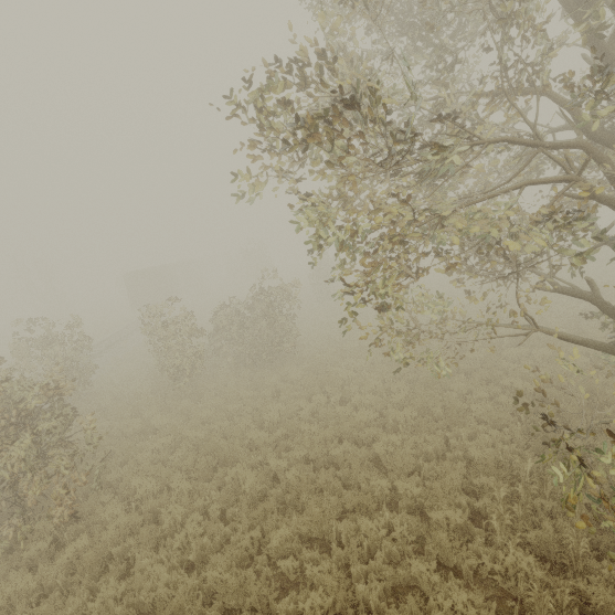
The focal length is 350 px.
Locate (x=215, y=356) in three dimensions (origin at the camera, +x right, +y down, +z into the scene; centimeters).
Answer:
(-488, 254, 1854)

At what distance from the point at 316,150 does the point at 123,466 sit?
10785mm

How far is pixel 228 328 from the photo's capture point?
17.1m

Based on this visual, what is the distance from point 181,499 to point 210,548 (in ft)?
6.16

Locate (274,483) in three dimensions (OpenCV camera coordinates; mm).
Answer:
(-848, 4374, 8899)

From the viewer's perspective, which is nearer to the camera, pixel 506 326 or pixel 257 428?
pixel 506 326

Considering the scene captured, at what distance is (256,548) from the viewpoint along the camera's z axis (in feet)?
23.9

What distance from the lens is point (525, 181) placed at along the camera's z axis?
522 centimetres

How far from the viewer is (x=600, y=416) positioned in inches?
353

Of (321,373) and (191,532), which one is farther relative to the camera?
(321,373)

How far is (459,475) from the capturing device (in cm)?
810

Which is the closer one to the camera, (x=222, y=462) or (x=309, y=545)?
(x=309, y=545)

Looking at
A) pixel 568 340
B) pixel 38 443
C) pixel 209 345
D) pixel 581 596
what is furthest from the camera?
pixel 209 345

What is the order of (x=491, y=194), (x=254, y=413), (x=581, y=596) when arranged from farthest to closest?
1. (x=254, y=413)
2. (x=581, y=596)
3. (x=491, y=194)

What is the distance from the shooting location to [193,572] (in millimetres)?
6563

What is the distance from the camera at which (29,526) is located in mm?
7920

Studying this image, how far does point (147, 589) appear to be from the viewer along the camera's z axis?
6599mm

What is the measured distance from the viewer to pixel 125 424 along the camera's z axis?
12872 millimetres

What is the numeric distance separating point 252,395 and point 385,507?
7.35m

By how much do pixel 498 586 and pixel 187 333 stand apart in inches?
506

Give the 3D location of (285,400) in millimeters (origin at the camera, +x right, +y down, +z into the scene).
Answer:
(-879, 3550, 13650)

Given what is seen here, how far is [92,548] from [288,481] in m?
4.52
